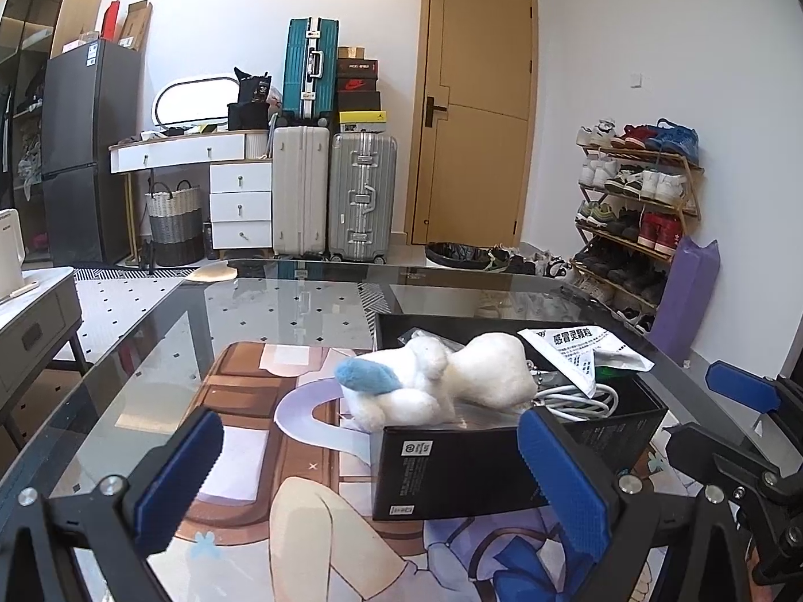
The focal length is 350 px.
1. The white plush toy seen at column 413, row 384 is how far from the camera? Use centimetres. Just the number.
13.2
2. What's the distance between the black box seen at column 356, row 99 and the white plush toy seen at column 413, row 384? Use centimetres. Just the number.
196.1
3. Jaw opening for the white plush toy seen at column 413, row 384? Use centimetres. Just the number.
3.6
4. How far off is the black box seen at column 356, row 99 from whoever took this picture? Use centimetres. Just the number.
170.3
